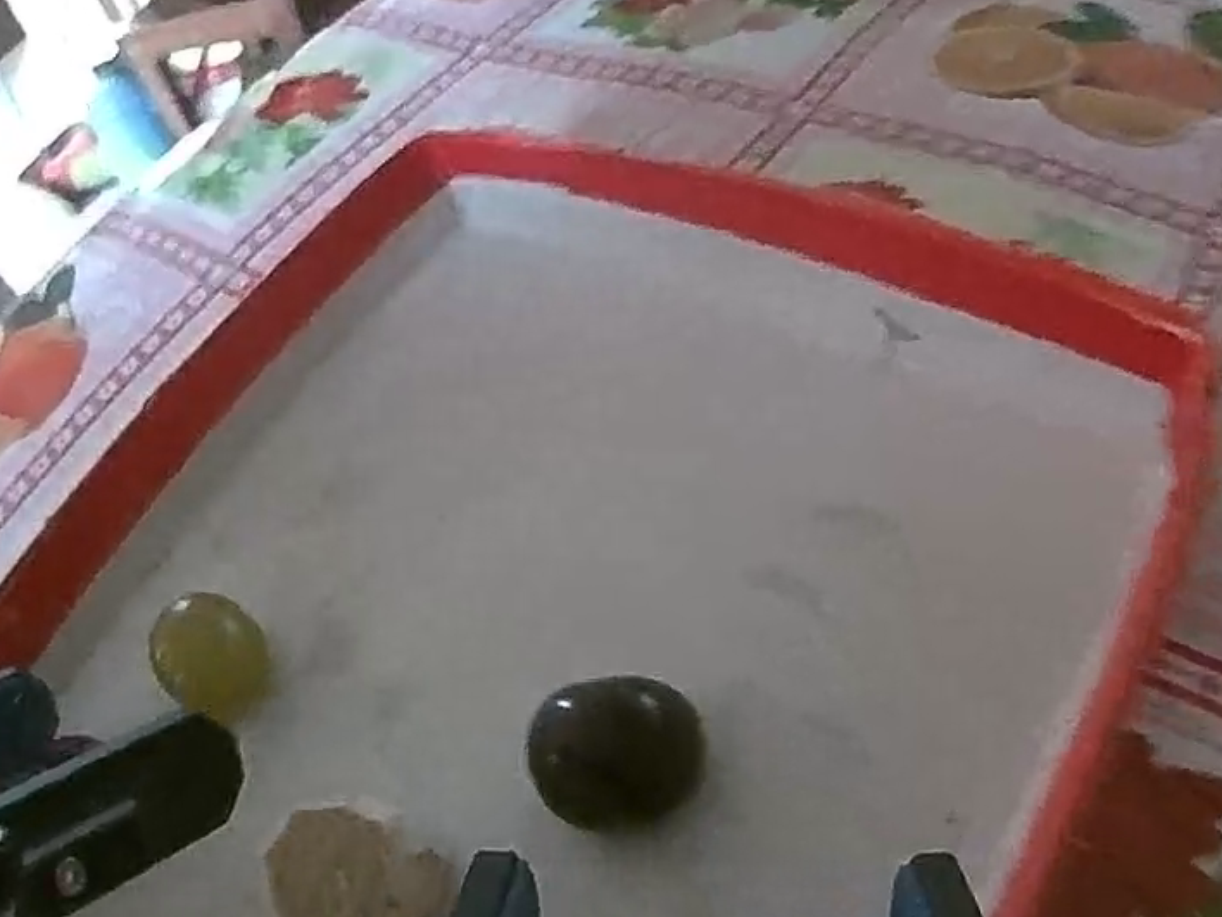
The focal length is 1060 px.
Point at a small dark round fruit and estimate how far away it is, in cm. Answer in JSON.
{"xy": [618, 753], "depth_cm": 16.0}
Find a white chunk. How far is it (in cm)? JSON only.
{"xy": [349, 878], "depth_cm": 15.3}
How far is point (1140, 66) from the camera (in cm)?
26.5
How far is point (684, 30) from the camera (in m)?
0.307
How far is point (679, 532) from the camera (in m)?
0.202
